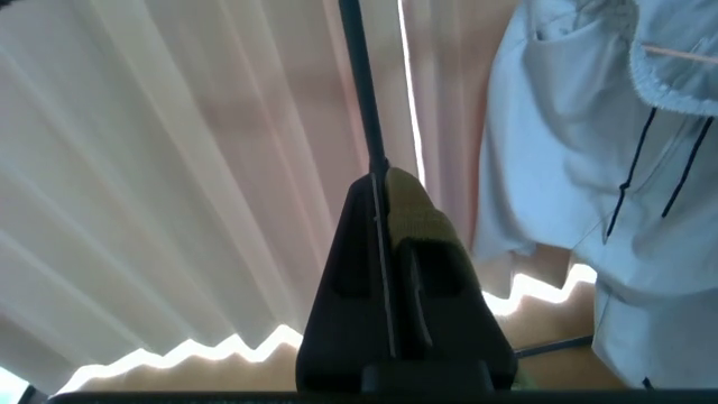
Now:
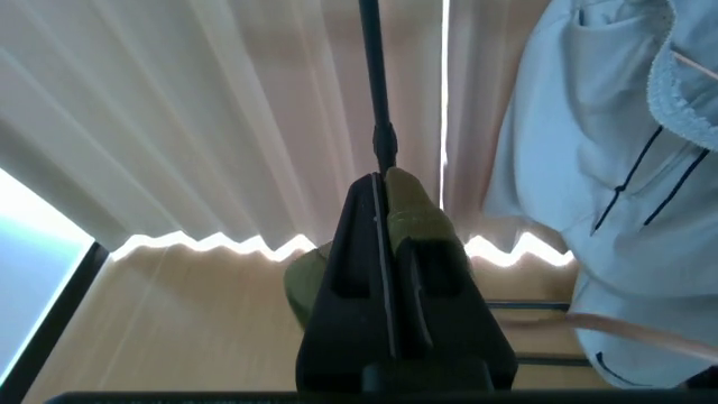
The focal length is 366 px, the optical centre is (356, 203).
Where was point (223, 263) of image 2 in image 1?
[197, 376]
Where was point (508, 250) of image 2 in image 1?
[506, 296]
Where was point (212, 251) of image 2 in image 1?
[181, 365]
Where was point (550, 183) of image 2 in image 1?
[545, 202]
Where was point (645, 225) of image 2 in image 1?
[663, 216]
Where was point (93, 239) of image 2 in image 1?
[27, 383]
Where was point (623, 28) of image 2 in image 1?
[586, 33]
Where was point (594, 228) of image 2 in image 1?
[605, 235]
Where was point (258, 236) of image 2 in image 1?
[235, 335]
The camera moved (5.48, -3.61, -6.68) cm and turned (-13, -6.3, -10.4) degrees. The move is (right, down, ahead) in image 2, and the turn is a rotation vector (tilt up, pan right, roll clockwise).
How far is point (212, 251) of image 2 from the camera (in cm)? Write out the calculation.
Same point in image 1: (181, 365)
Lens distortion: small
Without the rotation = (181, 365) rotated by (13, 6.3, 10.4) degrees = (220, 242)
Shift in y = 242 - 251 = -9 px, too small to triangulate
Depth: about 143.3 cm
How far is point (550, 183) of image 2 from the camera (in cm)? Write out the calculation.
Same point in image 1: (545, 202)
Lens distortion: small
Without the rotation = (545, 202) rotated by (13, 6.3, 10.4) degrees = (608, 156)
Shift in x = 608 - 550 = 58 px
Pixels from centre = 608 - 356 = 252 px
Depth = (focal length * move right - pixels from centre * move ahead) / shift = (366 * 5.48 - 252 * (-6.68)) / 58 = (2005.68 - (-1683.36)) / 58 = 3689.04 / 58 = 63.6 cm
